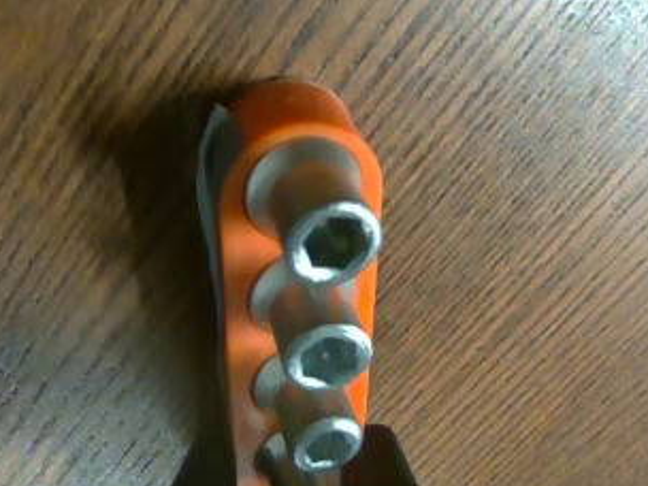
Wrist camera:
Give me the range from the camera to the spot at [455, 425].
0.110 m
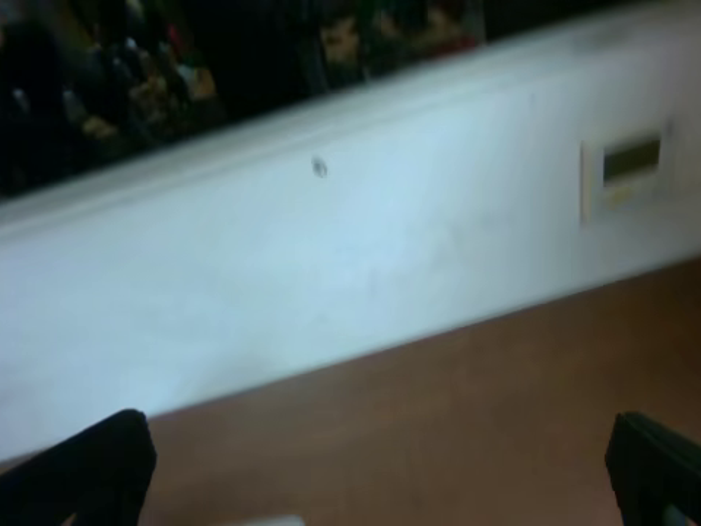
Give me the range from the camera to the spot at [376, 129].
0.569 m
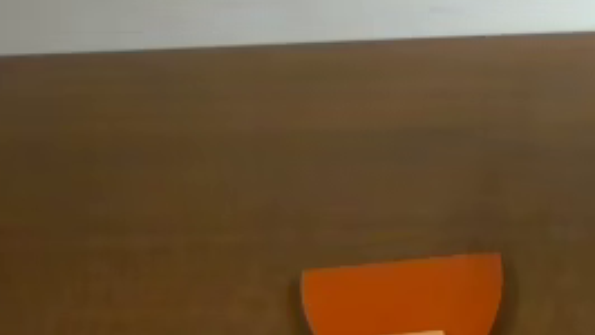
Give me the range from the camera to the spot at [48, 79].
0.663 m
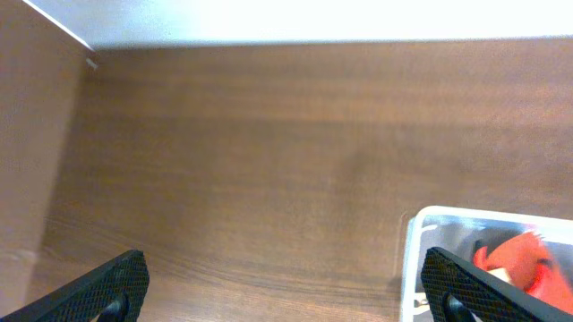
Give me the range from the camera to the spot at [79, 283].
0.070 m
